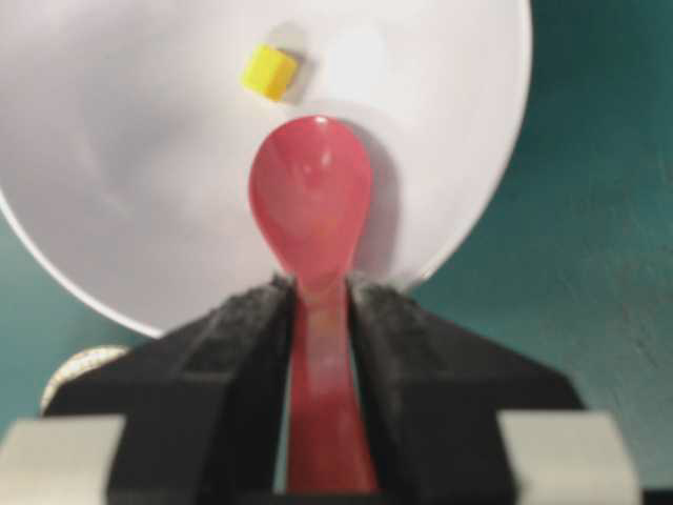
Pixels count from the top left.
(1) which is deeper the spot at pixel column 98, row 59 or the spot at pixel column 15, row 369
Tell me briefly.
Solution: The spot at pixel column 15, row 369 is the more distant one.
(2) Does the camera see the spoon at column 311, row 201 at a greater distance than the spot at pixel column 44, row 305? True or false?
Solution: False.
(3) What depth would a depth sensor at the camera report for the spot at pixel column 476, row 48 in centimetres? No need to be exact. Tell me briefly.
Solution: Its depth is about 18 cm.
